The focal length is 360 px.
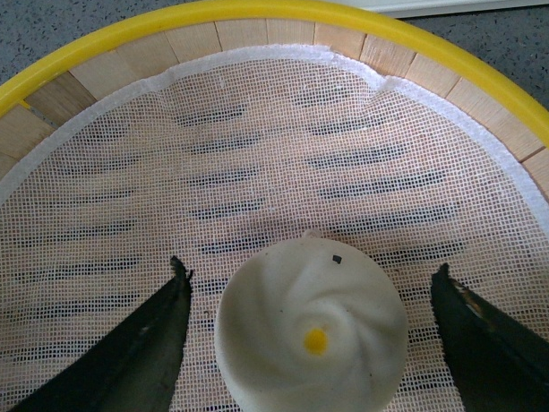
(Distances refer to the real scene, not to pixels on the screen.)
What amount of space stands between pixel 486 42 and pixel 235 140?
0.470 ft

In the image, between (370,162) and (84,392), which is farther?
(370,162)

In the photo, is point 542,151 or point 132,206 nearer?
point 542,151

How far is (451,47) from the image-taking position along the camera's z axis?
0.110m

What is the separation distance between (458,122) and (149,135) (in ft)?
0.367

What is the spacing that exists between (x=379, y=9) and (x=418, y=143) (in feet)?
0.297

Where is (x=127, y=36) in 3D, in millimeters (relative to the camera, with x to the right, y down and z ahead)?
(-48, -56, 117)

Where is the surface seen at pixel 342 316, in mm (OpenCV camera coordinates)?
(17, 28, 89)

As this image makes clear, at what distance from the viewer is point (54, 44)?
0.195 m

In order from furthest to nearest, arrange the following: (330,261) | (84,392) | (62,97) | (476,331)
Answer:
(62,97) > (330,261) > (476,331) > (84,392)

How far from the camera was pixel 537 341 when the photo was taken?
0.231 feet

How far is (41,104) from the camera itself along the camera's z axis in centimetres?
12.0

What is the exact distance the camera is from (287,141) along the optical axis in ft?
0.457

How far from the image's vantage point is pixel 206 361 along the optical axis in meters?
0.119

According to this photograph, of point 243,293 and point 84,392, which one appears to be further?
point 243,293

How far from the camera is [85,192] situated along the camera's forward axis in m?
0.134

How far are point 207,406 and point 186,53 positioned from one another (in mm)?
120

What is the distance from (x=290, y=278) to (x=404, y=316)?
35 millimetres

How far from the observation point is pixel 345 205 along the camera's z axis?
13.2cm

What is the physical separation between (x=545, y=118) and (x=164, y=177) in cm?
12.6

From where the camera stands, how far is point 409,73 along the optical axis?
120 millimetres

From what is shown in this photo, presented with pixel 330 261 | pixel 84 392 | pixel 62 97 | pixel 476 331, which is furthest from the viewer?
pixel 62 97

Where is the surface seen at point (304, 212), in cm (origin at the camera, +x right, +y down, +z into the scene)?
(1.1, 0.3, 13.3)
